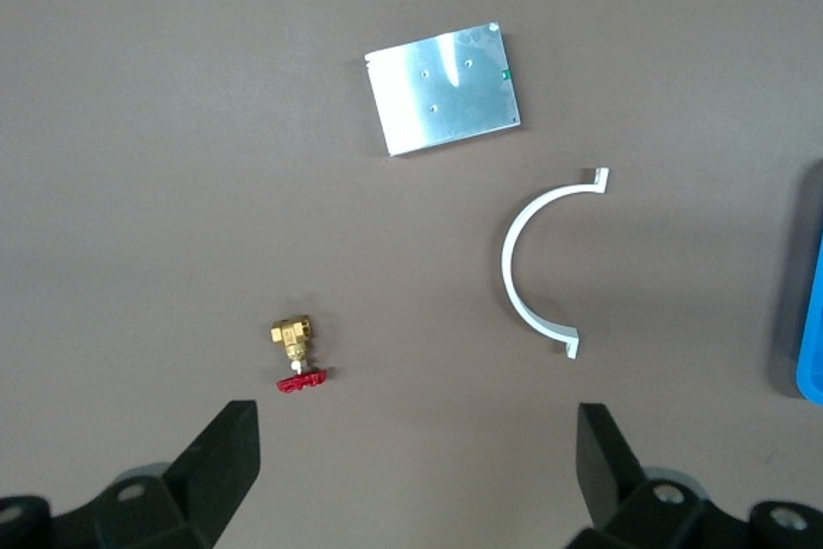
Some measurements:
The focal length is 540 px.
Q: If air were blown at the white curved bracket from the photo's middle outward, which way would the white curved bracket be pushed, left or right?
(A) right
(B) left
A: A
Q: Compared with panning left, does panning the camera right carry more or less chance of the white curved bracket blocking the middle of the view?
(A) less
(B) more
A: B
